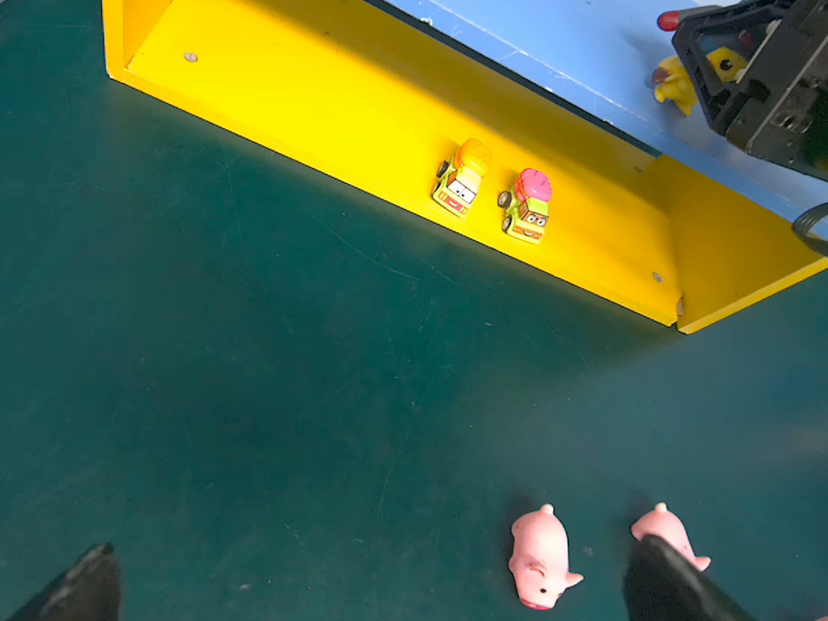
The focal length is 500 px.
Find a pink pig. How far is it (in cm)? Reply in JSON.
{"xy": [541, 541], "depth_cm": 28.0}
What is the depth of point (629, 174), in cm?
49.3
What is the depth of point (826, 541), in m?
0.390
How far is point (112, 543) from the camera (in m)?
0.226
